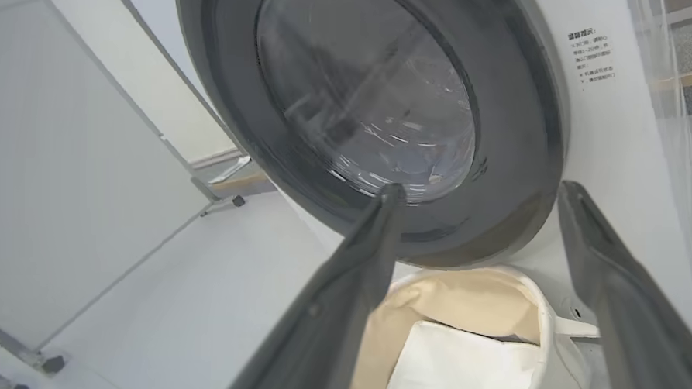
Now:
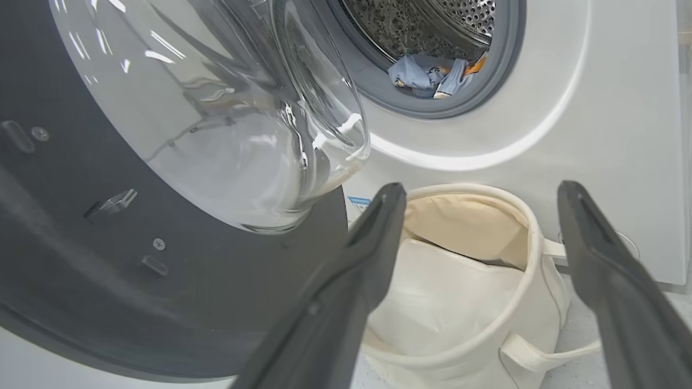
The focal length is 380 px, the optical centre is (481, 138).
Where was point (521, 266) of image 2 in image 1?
[536, 342]
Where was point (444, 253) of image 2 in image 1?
[455, 333]
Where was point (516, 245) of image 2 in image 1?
[528, 320]
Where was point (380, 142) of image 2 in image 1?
hidden
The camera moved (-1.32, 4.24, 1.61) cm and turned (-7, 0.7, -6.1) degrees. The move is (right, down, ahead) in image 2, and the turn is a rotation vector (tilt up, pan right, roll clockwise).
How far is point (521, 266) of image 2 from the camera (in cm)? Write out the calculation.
Match in image 1: (536, 342)
Lens distortion: small
Corrected for the turn = (536, 342) rotated by (7, -0.7, 6.1) degrees = (510, 290)
Disparity in y = 290 - 266 = 24 px
Pixels from centre = 290 - 138 = 152 px
Depth = (focal length * move down - pixels from centre * move ahead) / disparity = (380 * 4.24 - 152 * 1.61) / 24 = (1611.2 - 244.72) / 24 = 1366.48 / 24 = 56.9 cm
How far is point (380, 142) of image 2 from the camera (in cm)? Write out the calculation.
Match in image 1: hidden, so can't triangulate
Depth ≈ 60.6 cm
